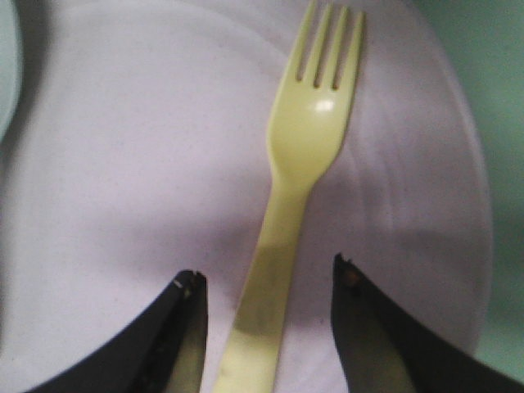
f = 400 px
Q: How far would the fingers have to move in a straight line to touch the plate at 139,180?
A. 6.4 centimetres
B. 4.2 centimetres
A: A.
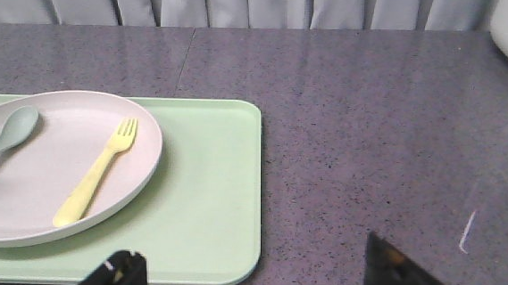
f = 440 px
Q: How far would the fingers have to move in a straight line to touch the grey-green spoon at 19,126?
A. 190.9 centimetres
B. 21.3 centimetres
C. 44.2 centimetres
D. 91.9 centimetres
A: C.
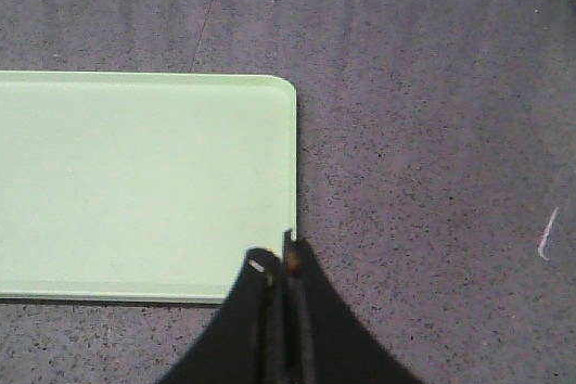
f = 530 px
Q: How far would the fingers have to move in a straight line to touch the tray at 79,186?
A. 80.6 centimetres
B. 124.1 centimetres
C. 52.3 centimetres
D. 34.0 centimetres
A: D.
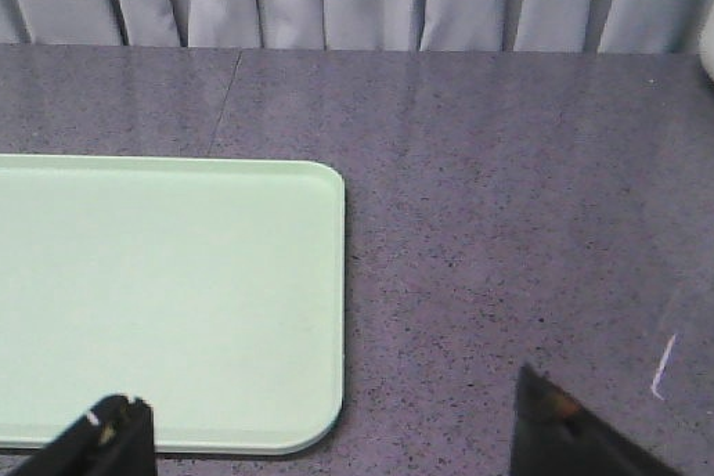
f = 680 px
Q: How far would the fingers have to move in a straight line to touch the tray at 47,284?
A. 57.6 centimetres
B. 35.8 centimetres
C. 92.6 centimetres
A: B.
